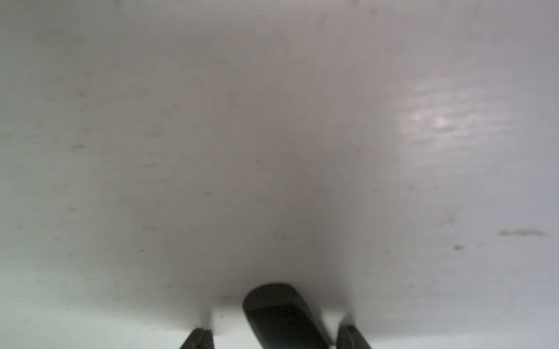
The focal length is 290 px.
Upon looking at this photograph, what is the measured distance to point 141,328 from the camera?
4.05 inches

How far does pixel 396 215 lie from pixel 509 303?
0.152 ft

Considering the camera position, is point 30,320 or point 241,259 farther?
point 30,320

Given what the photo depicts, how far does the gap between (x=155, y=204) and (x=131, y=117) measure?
0.072 feet

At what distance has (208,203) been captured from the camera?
71 mm

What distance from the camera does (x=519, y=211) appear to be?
0.07 m

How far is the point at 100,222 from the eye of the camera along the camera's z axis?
7.7 centimetres

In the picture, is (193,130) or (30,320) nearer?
(193,130)

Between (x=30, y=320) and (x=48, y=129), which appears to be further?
(x=30, y=320)

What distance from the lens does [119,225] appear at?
0.08 metres

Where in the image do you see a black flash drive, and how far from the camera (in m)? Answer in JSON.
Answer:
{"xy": [289, 343], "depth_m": 0.089}

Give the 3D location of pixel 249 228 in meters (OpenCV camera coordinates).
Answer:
(-0.008, 0.013, 0.074)

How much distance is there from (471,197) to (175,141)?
0.215 ft

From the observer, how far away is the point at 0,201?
0.08m

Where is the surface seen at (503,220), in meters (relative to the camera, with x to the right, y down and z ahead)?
(0.051, 0.010, 0.067)

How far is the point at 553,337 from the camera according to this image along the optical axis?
0.09 m

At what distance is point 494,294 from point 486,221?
27 mm

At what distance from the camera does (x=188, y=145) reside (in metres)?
0.06
